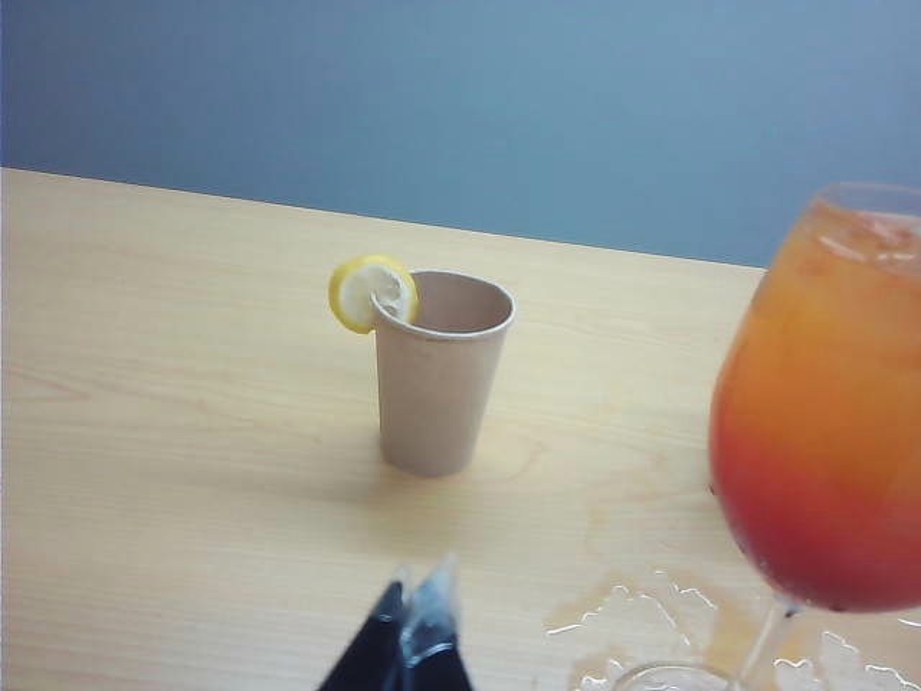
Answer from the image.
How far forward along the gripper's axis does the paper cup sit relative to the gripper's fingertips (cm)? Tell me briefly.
Approximately 20.3 centimetres.

